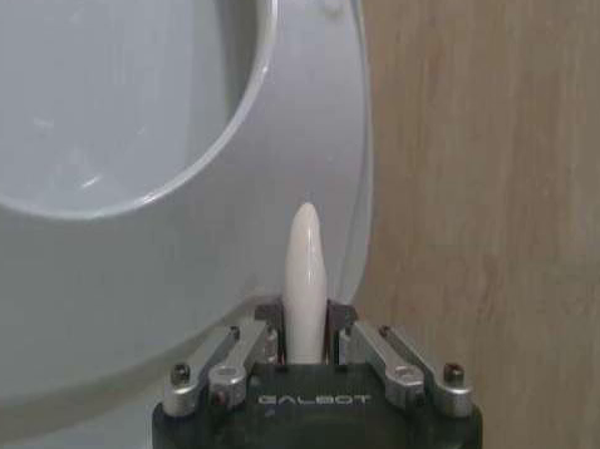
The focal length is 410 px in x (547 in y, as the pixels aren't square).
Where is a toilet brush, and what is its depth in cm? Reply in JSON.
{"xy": [304, 275], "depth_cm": 17.9}
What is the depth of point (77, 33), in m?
0.236
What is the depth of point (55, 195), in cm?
21.4
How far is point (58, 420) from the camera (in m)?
0.193
